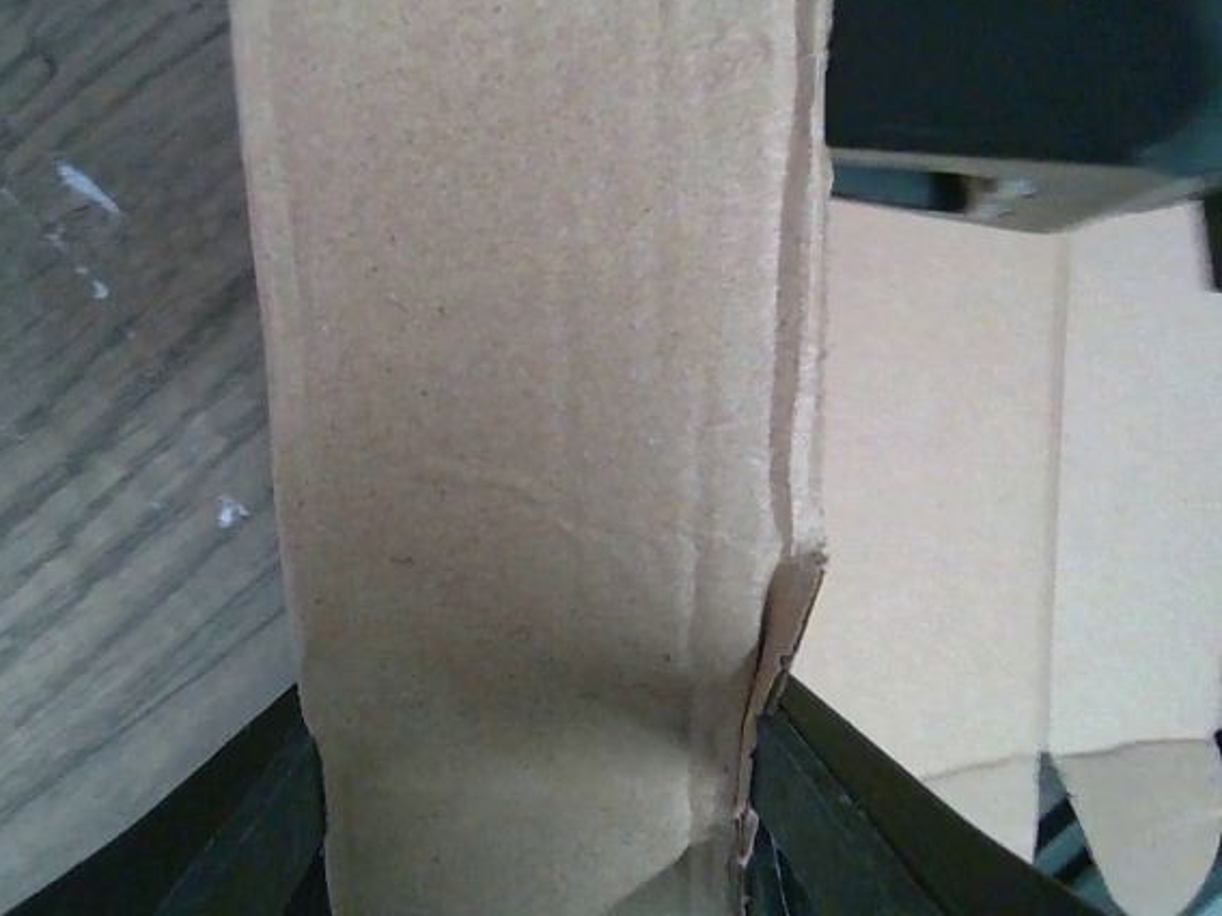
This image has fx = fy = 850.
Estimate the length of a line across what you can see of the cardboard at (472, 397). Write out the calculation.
Actual span ≈ 4.6 cm
Endpoints: (272, 397), (817, 397)
Span in pixels = 817 − 272 = 545 px
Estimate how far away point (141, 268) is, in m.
0.151
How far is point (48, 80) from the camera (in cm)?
14.2
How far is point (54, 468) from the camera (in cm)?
15.4
